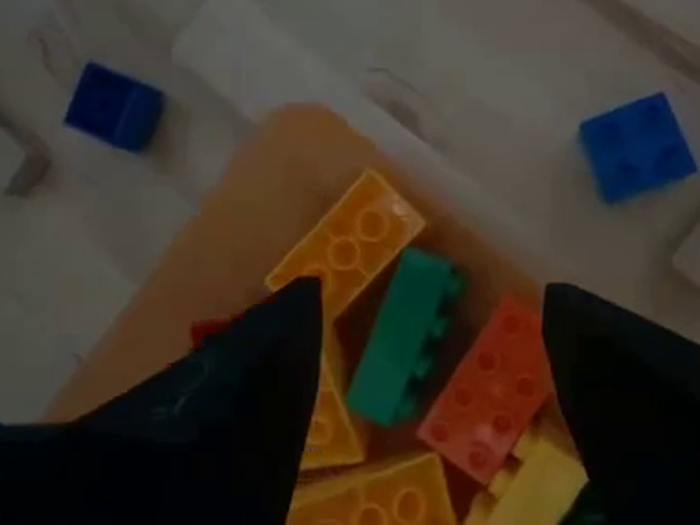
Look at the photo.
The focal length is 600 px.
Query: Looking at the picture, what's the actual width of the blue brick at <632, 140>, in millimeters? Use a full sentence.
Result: Width-wise, the blue brick at <632, 140> comes in at 33 mm.
